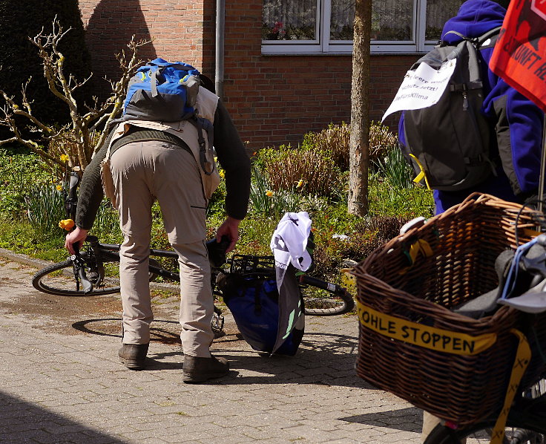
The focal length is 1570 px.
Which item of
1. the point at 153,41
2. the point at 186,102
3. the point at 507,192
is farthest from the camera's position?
the point at 153,41

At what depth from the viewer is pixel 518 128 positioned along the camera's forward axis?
6.18 meters

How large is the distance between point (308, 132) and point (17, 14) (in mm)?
4836

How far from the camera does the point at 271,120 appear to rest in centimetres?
2378

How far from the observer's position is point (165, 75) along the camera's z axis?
29.5 ft

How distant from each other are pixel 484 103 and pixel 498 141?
0.61 ft

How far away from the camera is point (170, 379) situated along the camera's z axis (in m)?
9.12

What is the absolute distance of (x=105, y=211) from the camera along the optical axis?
637 inches

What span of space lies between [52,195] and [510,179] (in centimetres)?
1018

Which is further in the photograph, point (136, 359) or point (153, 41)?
point (153, 41)

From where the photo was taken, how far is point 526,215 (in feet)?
18.0

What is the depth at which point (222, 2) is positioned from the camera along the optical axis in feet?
70.8

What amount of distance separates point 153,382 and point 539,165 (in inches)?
138

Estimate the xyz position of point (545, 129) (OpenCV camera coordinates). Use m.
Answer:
(0.98, -0.33, 5.65)

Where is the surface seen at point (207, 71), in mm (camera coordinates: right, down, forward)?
(-938, -2147, 22379)

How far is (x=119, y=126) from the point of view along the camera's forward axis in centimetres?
920

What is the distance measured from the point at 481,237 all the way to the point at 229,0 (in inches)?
667

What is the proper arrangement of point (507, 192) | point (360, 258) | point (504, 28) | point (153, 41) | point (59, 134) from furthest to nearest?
point (153, 41)
point (59, 134)
point (360, 258)
point (507, 192)
point (504, 28)

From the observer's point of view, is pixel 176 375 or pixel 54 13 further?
pixel 54 13

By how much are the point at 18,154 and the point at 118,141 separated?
45.4ft

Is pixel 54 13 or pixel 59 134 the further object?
pixel 54 13

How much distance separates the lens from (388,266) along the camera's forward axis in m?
5.32

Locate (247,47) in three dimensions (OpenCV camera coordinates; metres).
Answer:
(-0.37, -2.55, 22.91)
